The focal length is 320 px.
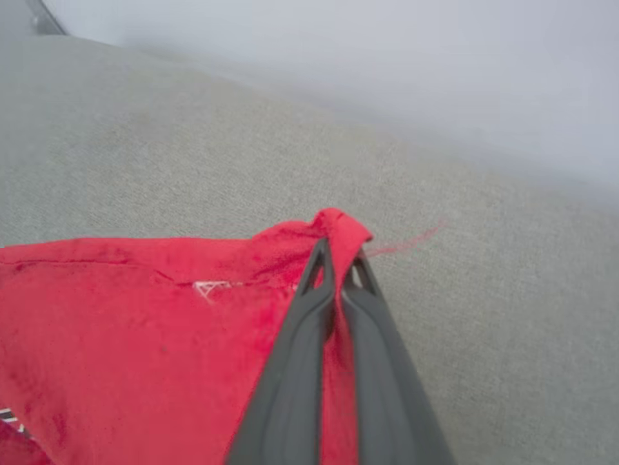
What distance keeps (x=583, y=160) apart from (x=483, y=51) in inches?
8.61

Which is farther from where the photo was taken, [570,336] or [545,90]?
[545,90]

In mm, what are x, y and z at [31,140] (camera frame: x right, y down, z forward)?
(-334, -110, 390)

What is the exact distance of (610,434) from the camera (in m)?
0.208

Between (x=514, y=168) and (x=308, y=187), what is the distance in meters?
0.374

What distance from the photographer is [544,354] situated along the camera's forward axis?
237 mm

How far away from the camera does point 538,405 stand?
0.724 feet

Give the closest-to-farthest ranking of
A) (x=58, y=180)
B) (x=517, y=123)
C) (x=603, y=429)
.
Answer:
(x=603, y=429)
(x=58, y=180)
(x=517, y=123)

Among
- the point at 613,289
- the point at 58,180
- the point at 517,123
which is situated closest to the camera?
the point at 613,289

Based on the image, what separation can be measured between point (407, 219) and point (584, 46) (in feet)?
0.947

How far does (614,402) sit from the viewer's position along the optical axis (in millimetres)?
218

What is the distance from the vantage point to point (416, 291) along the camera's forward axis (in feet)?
0.877

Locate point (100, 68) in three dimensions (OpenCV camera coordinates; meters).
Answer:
(-0.303, -0.237, 0.469)

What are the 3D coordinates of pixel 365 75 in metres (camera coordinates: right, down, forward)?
(0.088, -0.248, 0.491)

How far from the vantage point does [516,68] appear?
37.4 centimetres

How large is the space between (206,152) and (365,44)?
11.20 inches

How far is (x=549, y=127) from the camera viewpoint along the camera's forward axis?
1.347 feet

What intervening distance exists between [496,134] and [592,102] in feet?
0.400

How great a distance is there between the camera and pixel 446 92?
1.462 feet

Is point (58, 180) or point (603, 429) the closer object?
point (603, 429)

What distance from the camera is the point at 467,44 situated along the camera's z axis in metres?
0.383

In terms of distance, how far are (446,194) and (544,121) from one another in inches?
9.08
